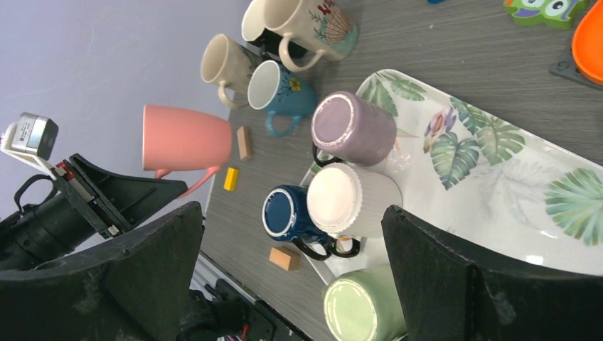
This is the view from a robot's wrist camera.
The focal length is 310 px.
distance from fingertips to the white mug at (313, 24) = 37.7 centimetres
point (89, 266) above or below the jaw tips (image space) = below
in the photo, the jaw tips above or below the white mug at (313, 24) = below
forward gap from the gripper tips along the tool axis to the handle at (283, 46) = 34.5 centimetres
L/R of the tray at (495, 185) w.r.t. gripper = right
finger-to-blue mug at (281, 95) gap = 36.1 centimetres
